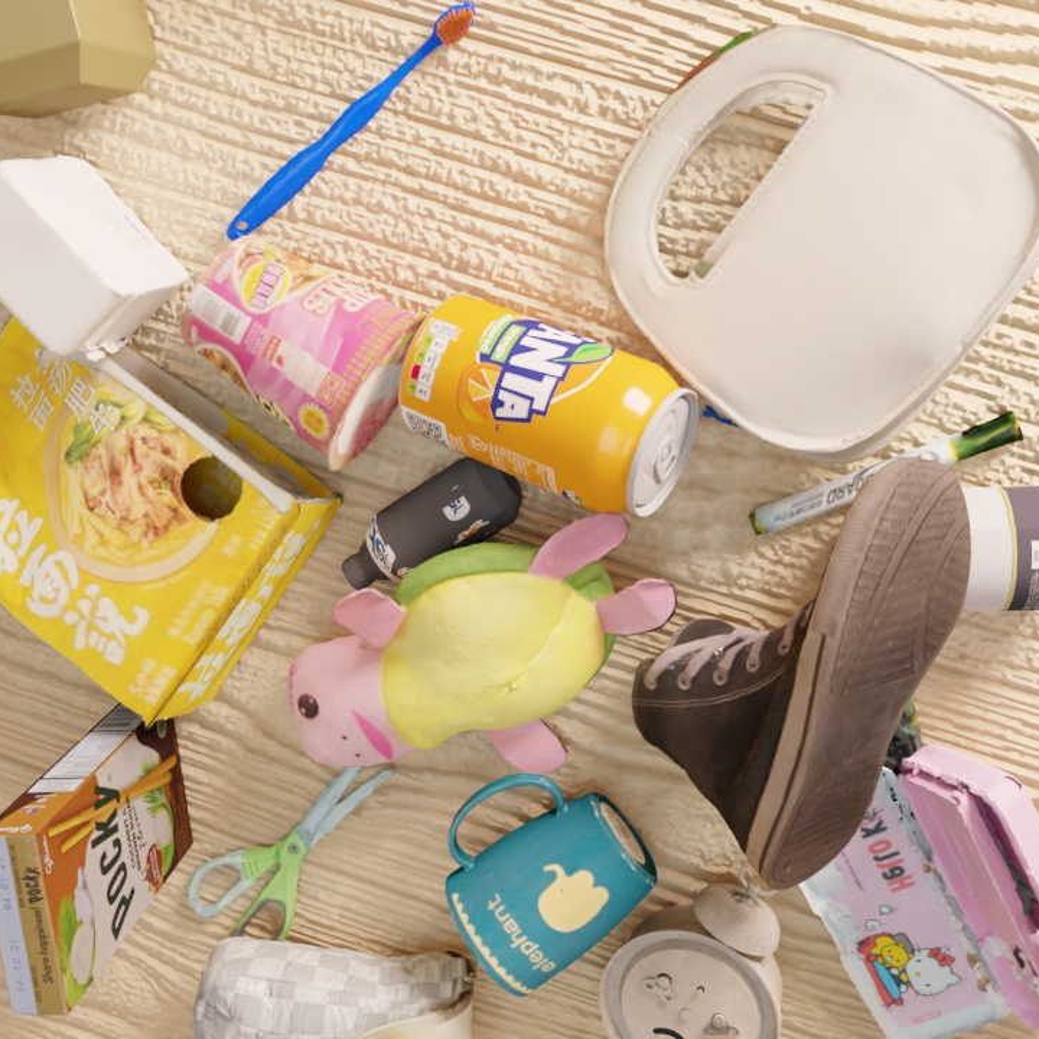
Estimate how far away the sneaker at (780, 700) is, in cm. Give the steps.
Edges: (643, 739), (957, 477)
True size parallel to the image plane ≈ 20.7 cm
Apparent size = √((957 − 643)² + (739 − 477)²) = 409 px
Focal length ≈ 1320 px
Depth = focal length × true size / apparent size = 1320 × 20.7 / 409 = 66.8 cm
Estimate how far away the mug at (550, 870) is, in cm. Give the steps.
Edges: (457, 929), (619, 808)
True size parallel to the image plane ≈ 11.7 cm
Apparent size = √((619 − 457)² + (929 − 808)²) = 202 px
Depth = focal length × true size / apparent size = 1320 × 11.7 / 202 = 76.5 cm
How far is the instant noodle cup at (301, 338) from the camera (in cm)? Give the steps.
Edges: (214, 261), (393, 409)
True size parallel to the image plane ≈ 12.5 cm
Apparent size = √((393 − 214)² + (409 − 261)²) = 232 px
Depth = focal length × true size / apparent size = 1320 × 12.5 / 232 = 71.1 cm
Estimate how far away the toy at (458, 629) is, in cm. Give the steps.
Edges: (291, 703), (676, 607)
True size parallel to the image plane ≈ 22.1 cm
Apparent size = √((676 − 291)² + (703 − 607)²) = 397 px
Depth = focal length × true size / apparent size = 1320 × 22.1 / 397 = 73.5 cm
